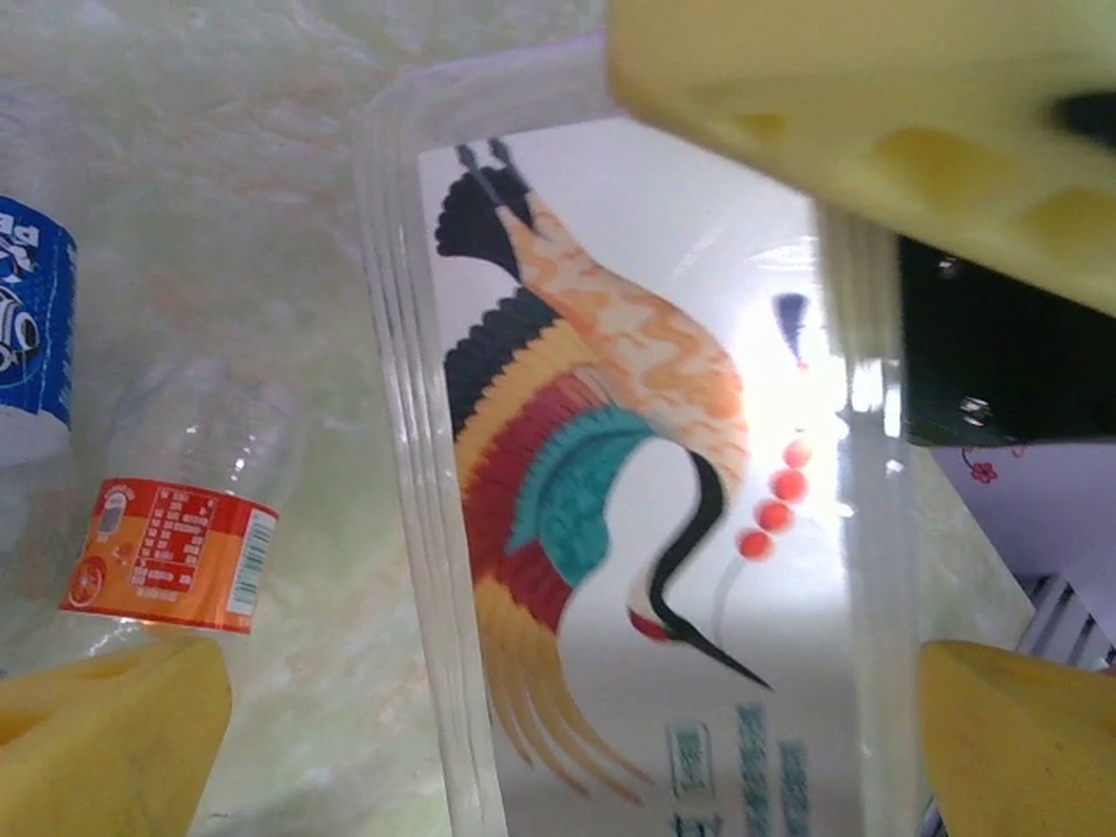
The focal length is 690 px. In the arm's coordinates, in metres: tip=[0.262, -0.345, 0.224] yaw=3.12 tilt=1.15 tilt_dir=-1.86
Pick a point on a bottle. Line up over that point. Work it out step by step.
Bottle: at (168, 475)
Going straight down, the gripper lands at: (280, 759)
Offset right in the picture ≈ -0.062 m
Offset up in the picture ≈ 0.071 m
Picture right, in the arm's axes = (cos(yaw), sin(yaw)) = (cos(3.12), sin(3.12)) = (-1.000, 0.022)
Picture up, in the arm's axes = (-sin(yaw), cos(yaw)) = (-0.022, -1.000)
Move = offset right × picture right + offset up × picture up = -0.062 × (-1.000, 0.022) + 0.071 × (-0.022, -1.000) = (0.060, -0.072) m
Goal = tip + move = (0.262, -0.345) + (0.060, -0.072) = (0.322, -0.417) m
Distance to move = √(0.060² + (-0.072)²) = 0.094 m
Lined up to begin with (within 0.02 m)? 0.094 ≥ 0.02, so no
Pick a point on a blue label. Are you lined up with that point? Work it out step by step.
Blue label: at (37, 248)
Going straight down, the gripper lands at: (280, 759)
Offset right in the picture ≈ -0.124 m
Offset up in the picture ≈ 0.144 m
Picture right, in the arm's axes = (cos(yaw), sin(yaw)) = (cos(3.12), sin(3.12)) = (-1.000, 0.022)
Picture up, in the arm's axes = (-sin(yaw), cos(yaw)) = (-0.022, -1.000)
Move = offset right × picture right + offset up × picture up = -0.124 × (-1.000, 0.022) + 0.144 × (-0.022, -1.000) = (0.121, -0.147) m
Goal = tip + move = (0.262, -0.345) + (0.121, -0.147) = (0.383, -0.492) m
Distance to move = √(0.121² + (-0.147)²) = 0.190 m
Lined up (within 0.02 m)? 0.190 ≥ 0.02, so no
